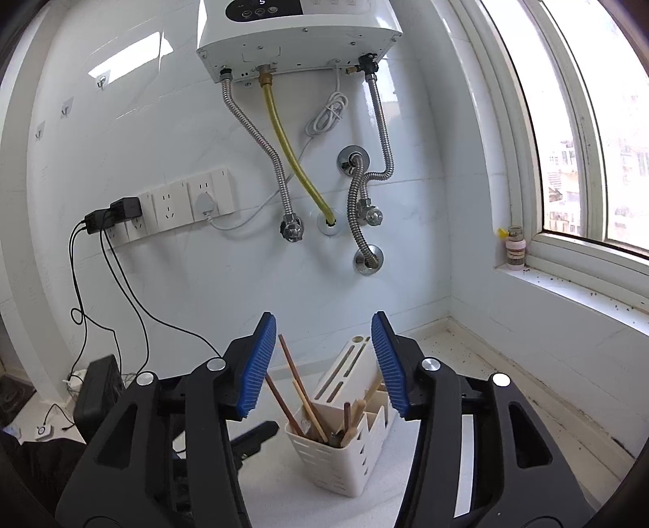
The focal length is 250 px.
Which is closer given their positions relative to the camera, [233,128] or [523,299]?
[523,299]

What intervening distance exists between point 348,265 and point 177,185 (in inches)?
15.17

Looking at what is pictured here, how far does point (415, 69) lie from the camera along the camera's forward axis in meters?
0.440

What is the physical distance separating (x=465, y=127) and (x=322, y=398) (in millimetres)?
526

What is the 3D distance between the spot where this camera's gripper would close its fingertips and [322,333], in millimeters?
435

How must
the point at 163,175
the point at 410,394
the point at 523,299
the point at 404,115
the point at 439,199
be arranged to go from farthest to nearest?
the point at 439,199
the point at 404,115
the point at 163,175
the point at 523,299
the point at 410,394

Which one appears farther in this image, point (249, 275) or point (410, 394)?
point (249, 275)

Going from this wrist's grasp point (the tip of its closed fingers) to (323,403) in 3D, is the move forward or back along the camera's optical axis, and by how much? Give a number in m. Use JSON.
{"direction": "forward", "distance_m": 0.129}

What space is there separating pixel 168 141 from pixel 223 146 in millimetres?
126

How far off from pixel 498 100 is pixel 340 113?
1.068 ft

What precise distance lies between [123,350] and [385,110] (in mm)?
871

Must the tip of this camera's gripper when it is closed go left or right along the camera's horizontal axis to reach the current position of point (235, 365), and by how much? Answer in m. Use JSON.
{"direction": "left", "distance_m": 0.033}

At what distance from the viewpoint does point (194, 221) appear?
43.7cm

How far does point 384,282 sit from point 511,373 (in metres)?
0.355

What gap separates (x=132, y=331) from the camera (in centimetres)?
46.6

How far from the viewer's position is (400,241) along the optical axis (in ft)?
1.724

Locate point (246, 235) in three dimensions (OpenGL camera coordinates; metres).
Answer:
(-0.148, 0.042, -0.468)

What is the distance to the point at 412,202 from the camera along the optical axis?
51.1 centimetres

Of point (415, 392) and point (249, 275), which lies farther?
point (249, 275)

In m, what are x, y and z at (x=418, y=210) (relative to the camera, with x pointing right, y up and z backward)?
(0.212, 0.103, -0.518)

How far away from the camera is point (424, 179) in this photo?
1.652 feet

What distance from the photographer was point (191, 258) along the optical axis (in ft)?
1.502

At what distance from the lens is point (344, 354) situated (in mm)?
348

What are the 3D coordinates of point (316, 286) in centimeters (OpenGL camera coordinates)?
(-1.3, -6.1, -51.6)

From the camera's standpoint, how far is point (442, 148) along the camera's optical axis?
481 millimetres

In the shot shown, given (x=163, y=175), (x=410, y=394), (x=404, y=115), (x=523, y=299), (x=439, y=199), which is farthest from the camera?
(x=439, y=199)

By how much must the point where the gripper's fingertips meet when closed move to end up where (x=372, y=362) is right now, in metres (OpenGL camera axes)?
(0.078, -0.132, -0.241)
